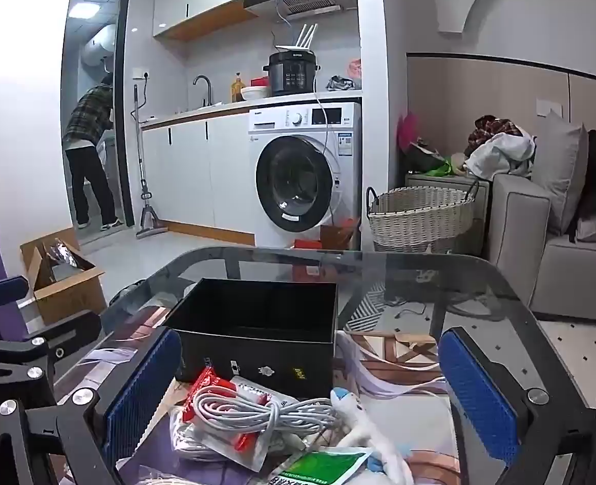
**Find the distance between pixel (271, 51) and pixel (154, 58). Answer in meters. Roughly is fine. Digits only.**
1.0

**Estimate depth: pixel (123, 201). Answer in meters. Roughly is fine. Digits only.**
2.3

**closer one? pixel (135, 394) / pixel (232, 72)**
pixel (135, 394)

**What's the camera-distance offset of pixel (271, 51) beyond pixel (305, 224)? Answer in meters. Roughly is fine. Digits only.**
0.5

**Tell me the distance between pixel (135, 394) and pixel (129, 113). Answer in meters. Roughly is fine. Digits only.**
2.6

